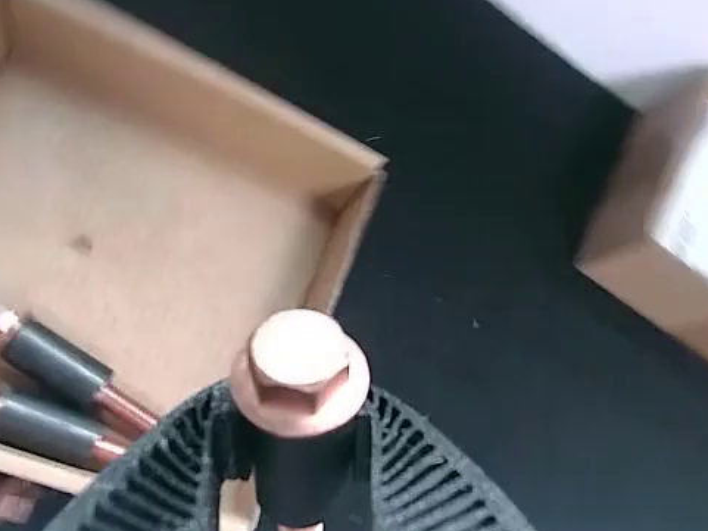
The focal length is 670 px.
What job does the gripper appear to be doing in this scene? It appears to be moving copper-coloured bolts with dark sleeves into or out of an open cardboard box.
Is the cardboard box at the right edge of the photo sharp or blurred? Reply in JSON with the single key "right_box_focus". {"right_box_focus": "blurred"}
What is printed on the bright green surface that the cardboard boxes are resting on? The surface under the boxes is black, not bright green, and no print is visible on it.
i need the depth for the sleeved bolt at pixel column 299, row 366 107 mm
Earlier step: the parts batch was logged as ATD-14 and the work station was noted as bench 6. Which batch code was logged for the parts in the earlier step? The parts batch was logged as ATD-14.
